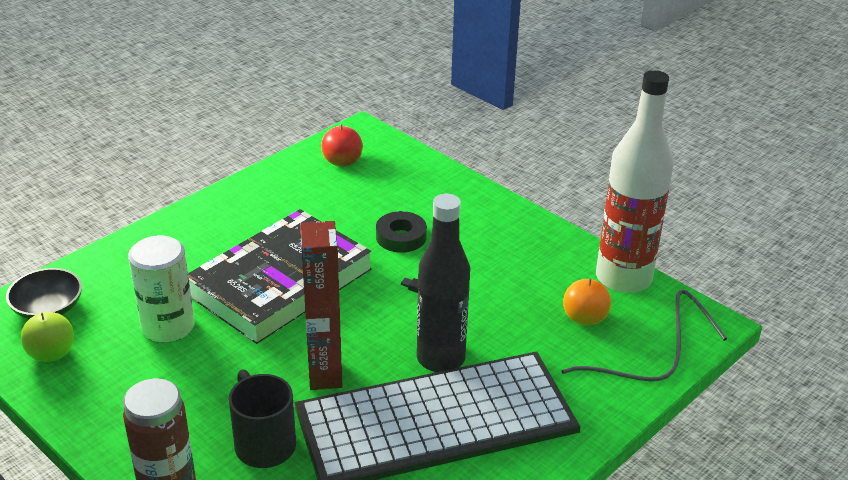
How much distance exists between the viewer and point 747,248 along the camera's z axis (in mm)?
2648

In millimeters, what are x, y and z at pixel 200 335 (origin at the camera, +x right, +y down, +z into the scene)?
(-278, 119, 1402)

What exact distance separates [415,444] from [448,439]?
0.037 m

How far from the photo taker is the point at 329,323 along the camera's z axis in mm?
1269

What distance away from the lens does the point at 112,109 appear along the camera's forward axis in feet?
10.162

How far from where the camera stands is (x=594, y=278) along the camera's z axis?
4.943ft

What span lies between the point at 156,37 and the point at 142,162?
69.8 centimetres

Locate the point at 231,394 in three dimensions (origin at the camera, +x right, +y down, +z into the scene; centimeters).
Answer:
(-20.7, 16.7, 121.5)

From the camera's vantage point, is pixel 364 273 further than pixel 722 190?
No

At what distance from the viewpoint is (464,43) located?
3.123 metres

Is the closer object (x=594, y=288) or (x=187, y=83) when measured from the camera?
(x=594, y=288)

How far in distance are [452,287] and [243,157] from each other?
173.4 cm

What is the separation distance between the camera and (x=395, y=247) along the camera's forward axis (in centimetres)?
153.9

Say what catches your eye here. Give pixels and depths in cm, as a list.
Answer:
- book (267,278): 144.4 cm

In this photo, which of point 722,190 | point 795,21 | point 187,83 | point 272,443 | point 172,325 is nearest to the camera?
point 272,443

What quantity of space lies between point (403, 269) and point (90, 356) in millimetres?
417

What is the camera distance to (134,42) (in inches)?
134.33

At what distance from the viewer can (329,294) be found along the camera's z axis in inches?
48.97
